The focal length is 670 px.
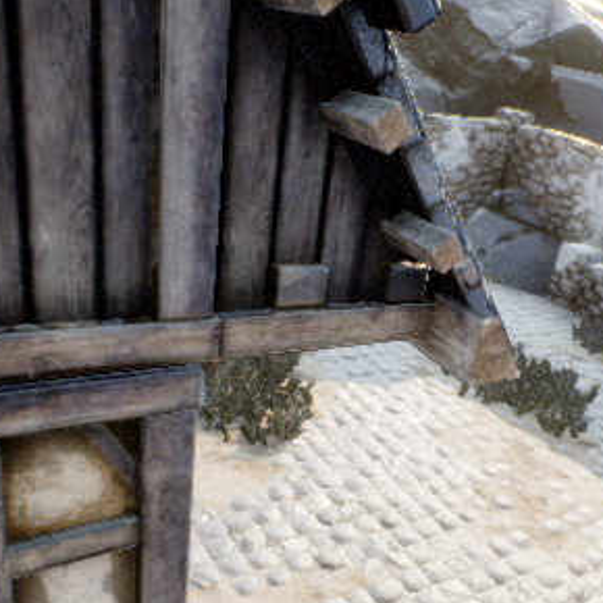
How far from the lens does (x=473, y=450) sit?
7234 millimetres

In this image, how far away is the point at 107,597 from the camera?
2.17 m

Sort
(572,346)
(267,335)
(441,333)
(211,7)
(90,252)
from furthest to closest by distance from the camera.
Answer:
(572,346), (441,333), (267,335), (90,252), (211,7)

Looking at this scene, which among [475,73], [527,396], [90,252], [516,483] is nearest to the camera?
[90,252]

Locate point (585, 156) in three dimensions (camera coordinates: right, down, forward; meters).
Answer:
(5.70, -2.88, 12.74)

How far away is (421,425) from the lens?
767 centimetres

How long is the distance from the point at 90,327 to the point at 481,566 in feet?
15.6

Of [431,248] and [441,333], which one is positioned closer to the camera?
[431,248]

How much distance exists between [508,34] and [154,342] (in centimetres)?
1749

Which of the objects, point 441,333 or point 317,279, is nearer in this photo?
point 317,279

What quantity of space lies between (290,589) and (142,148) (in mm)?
4271

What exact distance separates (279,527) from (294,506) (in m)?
0.32

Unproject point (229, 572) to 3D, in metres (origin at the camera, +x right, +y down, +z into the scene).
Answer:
(-0.53, 2.15, 5.27)

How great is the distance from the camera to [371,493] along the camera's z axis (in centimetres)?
634

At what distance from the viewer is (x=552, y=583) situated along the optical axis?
17.4 ft

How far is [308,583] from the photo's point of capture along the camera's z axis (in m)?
5.19

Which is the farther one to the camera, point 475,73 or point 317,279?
point 475,73

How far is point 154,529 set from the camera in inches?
82.8

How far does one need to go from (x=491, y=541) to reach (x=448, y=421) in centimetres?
218

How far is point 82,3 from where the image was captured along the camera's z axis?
1.60 meters

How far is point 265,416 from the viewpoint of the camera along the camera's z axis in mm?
7554

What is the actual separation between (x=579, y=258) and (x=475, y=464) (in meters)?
6.63

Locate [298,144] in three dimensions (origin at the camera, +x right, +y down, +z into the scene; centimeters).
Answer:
(1, -42, 192)
